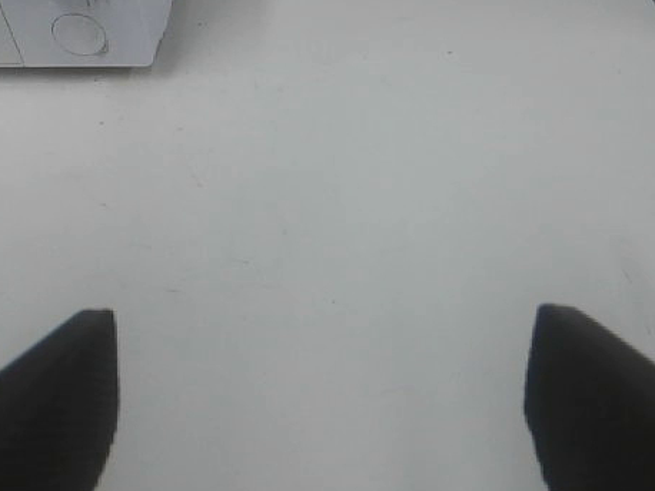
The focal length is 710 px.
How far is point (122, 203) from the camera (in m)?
0.45
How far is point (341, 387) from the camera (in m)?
0.36
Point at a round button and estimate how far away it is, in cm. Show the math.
Location: (80, 35)
Opposite edges: (53, 35), (105, 35)
Span in pixels = 105 - 53 = 52 px
Actual span ≈ 3.5 cm
Distance from the camera = focal length * actual span / span in pixels = 710 * 3.5 / 52 = 47.8 cm
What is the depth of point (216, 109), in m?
0.51
